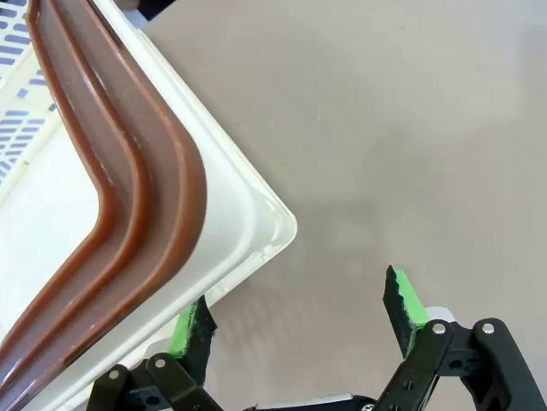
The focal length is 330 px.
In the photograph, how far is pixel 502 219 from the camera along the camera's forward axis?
21.9 centimetres

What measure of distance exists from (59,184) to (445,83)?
0.376 meters

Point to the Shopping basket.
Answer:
[242,212]

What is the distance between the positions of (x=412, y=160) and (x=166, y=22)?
10.46 inches

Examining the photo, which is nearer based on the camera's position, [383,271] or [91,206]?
[383,271]

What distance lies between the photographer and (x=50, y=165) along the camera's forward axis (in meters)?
0.288

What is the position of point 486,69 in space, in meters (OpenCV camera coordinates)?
(0.190, -0.122, 0.229)

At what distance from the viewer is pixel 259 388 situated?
0.775 ft

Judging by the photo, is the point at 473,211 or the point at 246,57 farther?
the point at 246,57

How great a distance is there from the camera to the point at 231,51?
265 millimetres

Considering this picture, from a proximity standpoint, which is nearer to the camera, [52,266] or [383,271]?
[383,271]

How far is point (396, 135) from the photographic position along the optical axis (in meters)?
0.238

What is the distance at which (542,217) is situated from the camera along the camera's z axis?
0.695 ft

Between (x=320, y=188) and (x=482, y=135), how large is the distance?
0.479 feet

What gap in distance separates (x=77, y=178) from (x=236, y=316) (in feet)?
0.661

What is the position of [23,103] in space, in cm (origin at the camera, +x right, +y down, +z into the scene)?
(-23.6, -9.7, 23.3)

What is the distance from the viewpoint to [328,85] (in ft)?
0.819

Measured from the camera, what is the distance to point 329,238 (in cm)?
23.9
